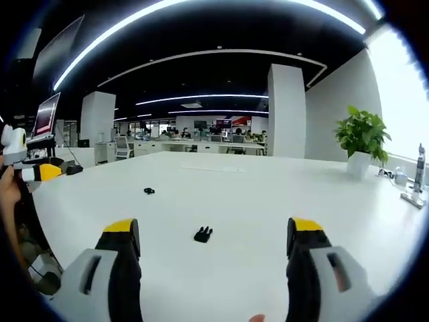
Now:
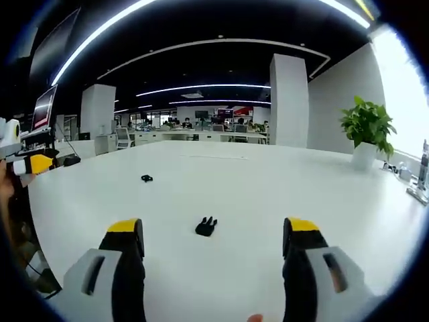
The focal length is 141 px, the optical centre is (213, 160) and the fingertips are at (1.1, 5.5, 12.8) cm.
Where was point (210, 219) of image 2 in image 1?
[207, 228]
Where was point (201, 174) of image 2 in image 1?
[199, 187]
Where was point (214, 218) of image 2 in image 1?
[210, 227]
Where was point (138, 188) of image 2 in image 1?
[140, 199]
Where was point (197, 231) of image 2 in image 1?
[195, 239]
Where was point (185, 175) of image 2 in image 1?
[184, 188]
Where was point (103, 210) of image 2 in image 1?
[105, 218]
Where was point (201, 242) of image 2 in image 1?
[198, 249]
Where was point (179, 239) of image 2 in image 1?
[177, 245]
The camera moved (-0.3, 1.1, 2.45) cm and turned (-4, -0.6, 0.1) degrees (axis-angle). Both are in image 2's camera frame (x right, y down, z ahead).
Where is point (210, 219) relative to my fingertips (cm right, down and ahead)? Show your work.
Match in image 1: (207, 228)
Lens distortion: small
Without the rotation = (207, 228) rotated by (4, 0.6, -0.1) degrees = (209, 216)
Disparity in y = 216 - 219 = -3 px, too small to triangulate
Depth ≈ 17.4 cm
Right of the camera ≈ -0.4 cm
Down from the camera ≈ 7.8 cm
From the fingertips = (right, down, depth) - fingertips = (-0.4, 7.8, 17.4) - (1.1, 5.5, 12.8) = (-1.5, 2.3, 4.6) cm
Would closing now pinch that exact spot? no
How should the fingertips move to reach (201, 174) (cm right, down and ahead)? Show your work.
Match in image 1: (199, 187)
Lens distortion: small
Without the rotation = (199, 187) rotated by (4, 0.6, -0.1) degrees = (201, 177)
Disparity in y = 177 - 174 = 3 px, too small to triangulate
Depth ≈ 36.3 cm
Right of the camera = (x - centre x) · depth / focal length = (201 - 213) · 36.3 / 141 = -3.1 cm
Down from the camera = (y - centre y) · depth / focal length = (174 - 160) · 36.3 / 141 = 3.6 cm
From the fingertips = (right, down, depth) - fingertips = (-3.1, 3.6, 36.3) - (1.1, 5.5, 12.8) = (-4.2, -1.9, 23.5) cm
Would closing now pinch that exact spot? no
